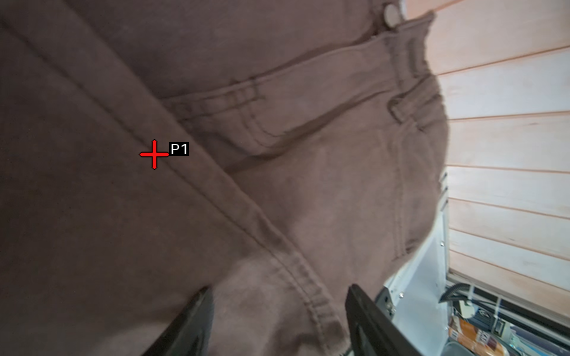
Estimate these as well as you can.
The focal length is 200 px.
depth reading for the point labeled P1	3 inches
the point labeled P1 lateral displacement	2 inches left
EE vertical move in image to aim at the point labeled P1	up
